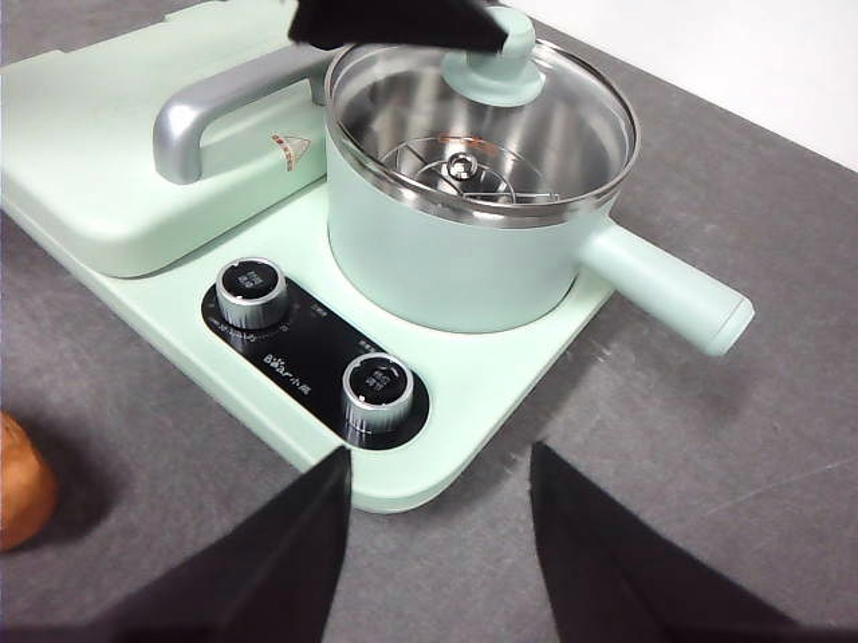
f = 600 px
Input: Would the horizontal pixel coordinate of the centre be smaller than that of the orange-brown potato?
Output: No
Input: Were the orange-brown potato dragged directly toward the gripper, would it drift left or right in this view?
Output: Right
